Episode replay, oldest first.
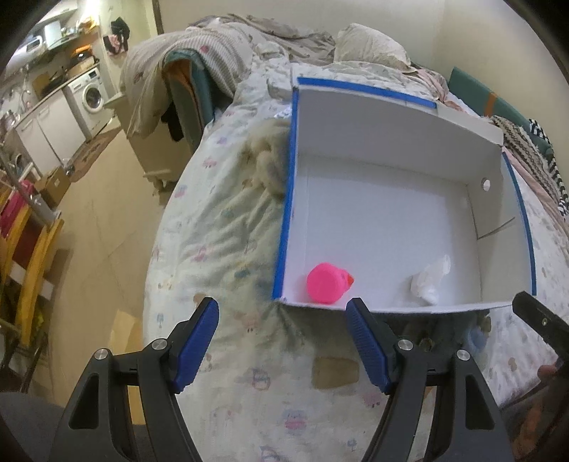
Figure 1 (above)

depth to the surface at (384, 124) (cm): 23.2
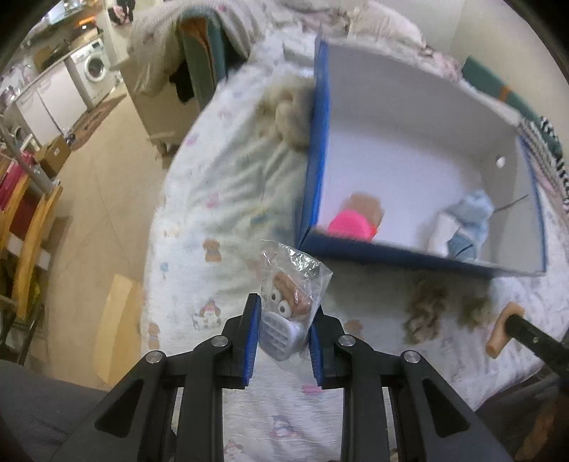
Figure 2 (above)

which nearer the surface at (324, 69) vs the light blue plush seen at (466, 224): surface at (324, 69)
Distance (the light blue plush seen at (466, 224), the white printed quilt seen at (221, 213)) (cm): 31.8
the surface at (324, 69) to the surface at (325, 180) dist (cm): 13.6
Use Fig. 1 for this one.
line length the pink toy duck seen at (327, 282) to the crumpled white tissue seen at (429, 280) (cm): 13.3
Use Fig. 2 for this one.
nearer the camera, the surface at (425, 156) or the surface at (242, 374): surface at (242, 374)
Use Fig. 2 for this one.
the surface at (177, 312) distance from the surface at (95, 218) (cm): 107.9
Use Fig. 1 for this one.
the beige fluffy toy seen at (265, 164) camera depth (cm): 29.9
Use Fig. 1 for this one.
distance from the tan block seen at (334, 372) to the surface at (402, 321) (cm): 10.3
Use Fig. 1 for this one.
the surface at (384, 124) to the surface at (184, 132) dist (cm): 49.3
